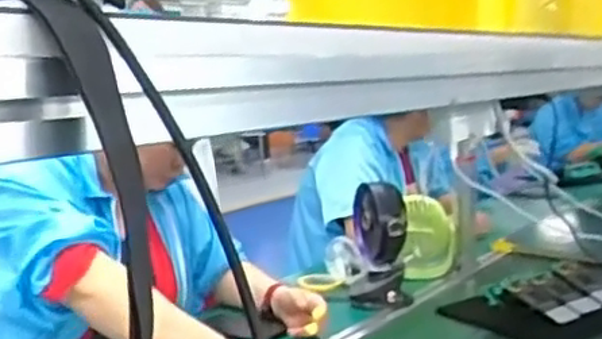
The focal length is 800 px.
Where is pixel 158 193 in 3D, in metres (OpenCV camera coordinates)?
(-0.267, 0.046, 1.501)

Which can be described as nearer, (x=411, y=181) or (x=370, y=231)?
(x=370, y=231)

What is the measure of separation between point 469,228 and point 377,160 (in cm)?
44.4

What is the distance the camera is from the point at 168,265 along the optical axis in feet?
4.834

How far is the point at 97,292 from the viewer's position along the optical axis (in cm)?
115.3

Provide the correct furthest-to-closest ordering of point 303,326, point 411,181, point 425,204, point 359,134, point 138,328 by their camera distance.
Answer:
point 411,181 → point 359,134 → point 425,204 → point 303,326 → point 138,328

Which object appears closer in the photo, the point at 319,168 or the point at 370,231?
the point at 370,231

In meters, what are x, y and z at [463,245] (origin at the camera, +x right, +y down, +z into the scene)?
(0.393, 0.183, 1.946)

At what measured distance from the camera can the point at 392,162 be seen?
2370mm

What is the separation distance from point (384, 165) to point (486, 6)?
145.1cm

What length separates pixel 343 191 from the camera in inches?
90.37

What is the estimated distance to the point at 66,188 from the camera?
128.6 centimetres

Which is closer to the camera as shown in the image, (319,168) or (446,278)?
(446,278)

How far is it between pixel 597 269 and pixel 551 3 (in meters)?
1.204

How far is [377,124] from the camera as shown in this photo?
2335mm

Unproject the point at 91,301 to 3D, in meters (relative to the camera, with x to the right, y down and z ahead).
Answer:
(-0.305, 0.193, 1.162)

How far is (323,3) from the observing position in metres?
1.042

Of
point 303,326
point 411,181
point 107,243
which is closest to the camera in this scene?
point 107,243

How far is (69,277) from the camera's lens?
1156 millimetres

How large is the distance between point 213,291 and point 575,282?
799 mm

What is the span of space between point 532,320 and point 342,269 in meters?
0.415

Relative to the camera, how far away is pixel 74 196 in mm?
1317

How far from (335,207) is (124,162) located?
6.657 ft
